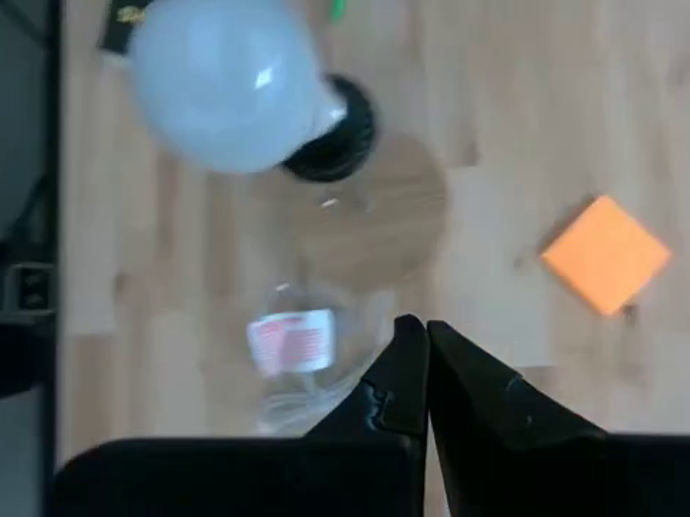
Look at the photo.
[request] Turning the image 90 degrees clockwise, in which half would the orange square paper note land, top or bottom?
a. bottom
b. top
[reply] a
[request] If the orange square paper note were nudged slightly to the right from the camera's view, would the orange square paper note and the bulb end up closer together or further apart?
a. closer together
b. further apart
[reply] b
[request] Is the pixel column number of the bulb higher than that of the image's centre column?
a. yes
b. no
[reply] b
